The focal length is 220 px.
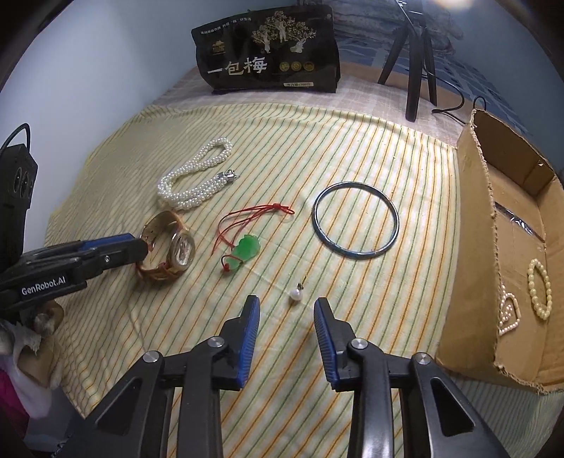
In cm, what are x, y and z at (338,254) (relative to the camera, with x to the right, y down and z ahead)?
(3.9, 0.7, 15.1)

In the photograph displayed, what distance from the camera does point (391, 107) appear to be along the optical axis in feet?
0.78

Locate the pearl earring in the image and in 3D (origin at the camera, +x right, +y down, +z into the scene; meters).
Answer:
[296, 294], at (0.008, 0.033, 0.140)

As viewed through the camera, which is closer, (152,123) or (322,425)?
(322,425)

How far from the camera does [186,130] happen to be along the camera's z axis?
25.9 cm

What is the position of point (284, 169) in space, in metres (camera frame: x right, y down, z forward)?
(0.001, -0.070, 0.195)

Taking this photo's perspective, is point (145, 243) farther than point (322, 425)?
Yes

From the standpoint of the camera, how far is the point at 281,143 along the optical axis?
213mm

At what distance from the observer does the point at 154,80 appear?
0.34 meters

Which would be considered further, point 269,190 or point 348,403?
point 269,190

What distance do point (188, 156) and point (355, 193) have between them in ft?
0.65

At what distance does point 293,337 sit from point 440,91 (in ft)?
1.69

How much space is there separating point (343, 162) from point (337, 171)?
0.044 ft

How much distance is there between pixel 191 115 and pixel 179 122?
2.3 centimetres

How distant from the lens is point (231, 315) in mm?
143

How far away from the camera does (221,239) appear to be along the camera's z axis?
0.562 feet

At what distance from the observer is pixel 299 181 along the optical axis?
186 mm

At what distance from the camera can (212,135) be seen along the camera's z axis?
0.24m
